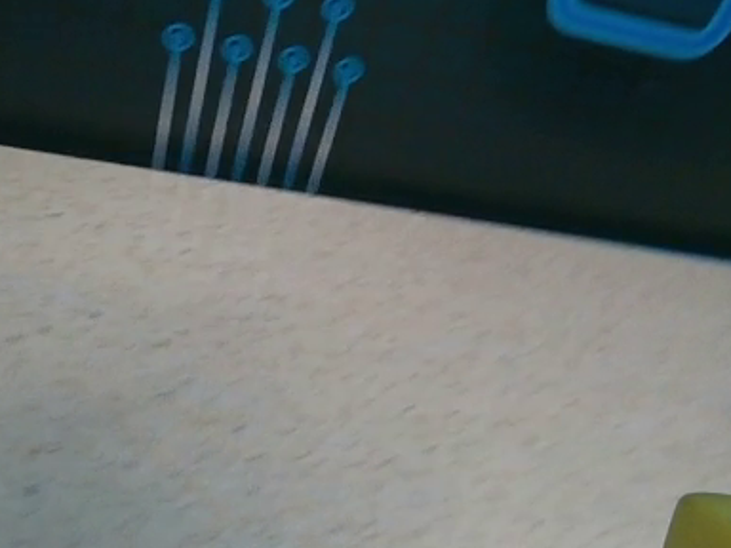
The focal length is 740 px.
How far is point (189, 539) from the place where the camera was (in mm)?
295

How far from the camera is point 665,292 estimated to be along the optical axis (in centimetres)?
55.9

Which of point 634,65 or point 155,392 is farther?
point 634,65

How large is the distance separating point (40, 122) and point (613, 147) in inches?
15.98

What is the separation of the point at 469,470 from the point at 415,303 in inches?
4.72

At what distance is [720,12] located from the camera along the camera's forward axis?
0.504 metres

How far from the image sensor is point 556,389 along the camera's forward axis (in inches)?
17.27

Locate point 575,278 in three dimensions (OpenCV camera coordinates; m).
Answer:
(0.145, 0.003, 0.536)

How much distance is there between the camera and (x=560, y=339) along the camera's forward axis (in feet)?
1.559

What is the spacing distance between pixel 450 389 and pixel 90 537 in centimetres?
20.4

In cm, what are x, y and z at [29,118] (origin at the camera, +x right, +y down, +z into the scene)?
(-22.2, -10.3, 46.8)

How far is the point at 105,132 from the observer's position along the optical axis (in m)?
0.483

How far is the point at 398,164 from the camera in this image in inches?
21.21

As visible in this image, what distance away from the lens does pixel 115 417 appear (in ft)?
1.073

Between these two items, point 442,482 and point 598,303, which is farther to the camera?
point 598,303

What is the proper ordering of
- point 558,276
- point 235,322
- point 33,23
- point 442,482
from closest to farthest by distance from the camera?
1. point 442,482
2. point 235,322
3. point 33,23
4. point 558,276

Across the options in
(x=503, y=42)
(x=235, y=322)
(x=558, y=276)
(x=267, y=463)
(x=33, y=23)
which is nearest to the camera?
(x=267, y=463)

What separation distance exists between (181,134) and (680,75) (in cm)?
34.5

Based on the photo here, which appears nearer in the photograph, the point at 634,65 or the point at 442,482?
the point at 442,482

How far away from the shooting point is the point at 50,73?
45.1 centimetres

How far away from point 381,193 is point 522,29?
14.8 cm

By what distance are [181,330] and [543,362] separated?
214 mm

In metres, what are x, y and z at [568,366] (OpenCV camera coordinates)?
(0.120, 0.055, 0.458)
